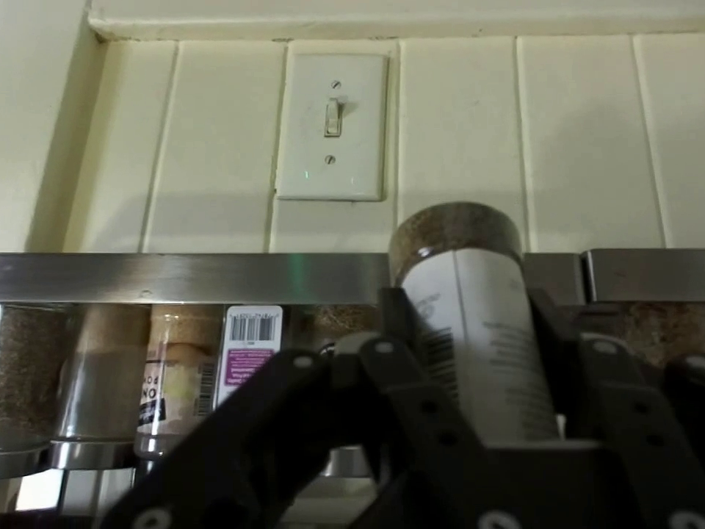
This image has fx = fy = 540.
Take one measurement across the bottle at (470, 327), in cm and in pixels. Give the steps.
True span ≈ 3.2 cm
Edges: (420, 337), (531, 315)
Span in the image = √((531 - 420)² + (337 - 315)²) = 113 px
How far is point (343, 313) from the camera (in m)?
0.277
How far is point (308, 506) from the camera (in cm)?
29.7
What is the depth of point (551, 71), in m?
0.377
